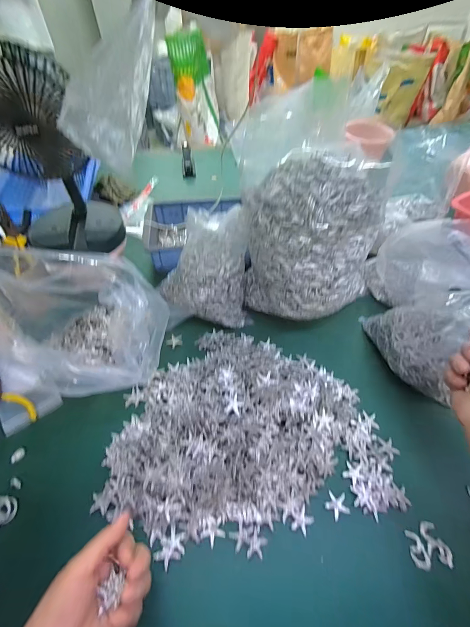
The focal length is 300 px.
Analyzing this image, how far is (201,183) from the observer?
2.918 feet

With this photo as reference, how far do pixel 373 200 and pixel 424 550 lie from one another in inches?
16.36

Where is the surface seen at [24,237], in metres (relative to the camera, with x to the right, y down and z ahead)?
(-0.368, -0.132, 0.518)

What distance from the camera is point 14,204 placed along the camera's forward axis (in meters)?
0.668

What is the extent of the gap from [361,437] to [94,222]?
0.577 meters

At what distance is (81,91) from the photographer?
253 mm

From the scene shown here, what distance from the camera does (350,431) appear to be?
1.383 feet

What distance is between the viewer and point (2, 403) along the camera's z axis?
17.86 inches

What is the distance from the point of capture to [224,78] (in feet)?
7.709

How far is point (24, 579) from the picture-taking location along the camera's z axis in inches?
14.33

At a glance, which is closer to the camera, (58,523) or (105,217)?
(58,523)

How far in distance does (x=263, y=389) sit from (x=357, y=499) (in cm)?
17.4

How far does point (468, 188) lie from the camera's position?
2.508ft

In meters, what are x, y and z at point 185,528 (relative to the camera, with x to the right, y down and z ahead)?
(-0.060, 0.256, 0.354)

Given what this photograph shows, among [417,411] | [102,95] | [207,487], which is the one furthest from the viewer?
[417,411]

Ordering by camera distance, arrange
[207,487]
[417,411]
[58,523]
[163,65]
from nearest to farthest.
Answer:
[207,487] < [58,523] < [417,411] < [163,65]

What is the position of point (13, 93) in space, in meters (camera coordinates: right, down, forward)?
(-0.276, -0.274, 0.371)

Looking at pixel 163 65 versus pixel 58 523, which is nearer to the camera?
pixel 58 523

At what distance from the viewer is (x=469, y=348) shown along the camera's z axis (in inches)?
13.02

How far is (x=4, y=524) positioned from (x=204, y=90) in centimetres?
186.2

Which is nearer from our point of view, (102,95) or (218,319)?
(102,95)

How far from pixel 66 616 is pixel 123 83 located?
0.446 m

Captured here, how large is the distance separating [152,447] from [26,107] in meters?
0.474
